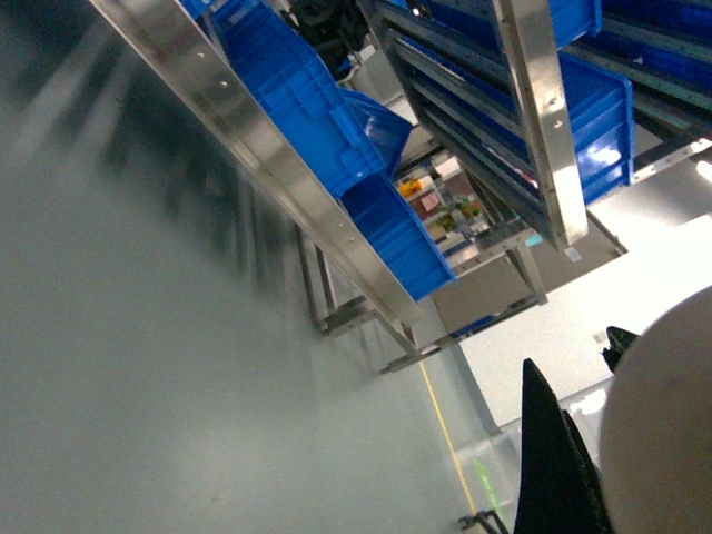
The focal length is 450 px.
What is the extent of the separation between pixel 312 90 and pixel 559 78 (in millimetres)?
518

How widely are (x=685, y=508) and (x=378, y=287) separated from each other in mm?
1264

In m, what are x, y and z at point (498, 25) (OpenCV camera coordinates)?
(0.247, -0.473, 0.843)

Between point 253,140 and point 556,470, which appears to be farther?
point 253,140

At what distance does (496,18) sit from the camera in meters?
0.835

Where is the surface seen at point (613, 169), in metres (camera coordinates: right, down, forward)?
(0.672, -0.291, 1.226)

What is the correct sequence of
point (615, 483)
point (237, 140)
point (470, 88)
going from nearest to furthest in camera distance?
point (615, 483) < point (237, 140) < point (470, 88)

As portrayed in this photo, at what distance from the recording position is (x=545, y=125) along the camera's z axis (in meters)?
1.010

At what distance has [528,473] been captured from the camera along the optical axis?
0.091 m

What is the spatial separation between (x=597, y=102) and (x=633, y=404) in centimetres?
117.7

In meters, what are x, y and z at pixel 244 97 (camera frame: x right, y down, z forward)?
(-0.235, -0.343, 0.860)

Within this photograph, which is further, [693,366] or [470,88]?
[470,88]

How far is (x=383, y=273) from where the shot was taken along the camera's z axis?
1.286 meters

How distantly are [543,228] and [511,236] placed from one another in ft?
0.484

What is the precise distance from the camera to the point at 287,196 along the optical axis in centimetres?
105.3

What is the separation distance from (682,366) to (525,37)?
948 mm

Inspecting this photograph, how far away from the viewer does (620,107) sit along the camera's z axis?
3.533 ft

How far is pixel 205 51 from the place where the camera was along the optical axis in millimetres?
788

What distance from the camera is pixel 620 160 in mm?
1207

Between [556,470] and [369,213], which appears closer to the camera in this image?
[556,470]

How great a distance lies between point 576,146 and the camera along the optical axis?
1.132 metres

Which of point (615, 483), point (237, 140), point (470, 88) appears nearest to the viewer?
point (615, 483)

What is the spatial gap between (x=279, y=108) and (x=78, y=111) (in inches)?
15.85
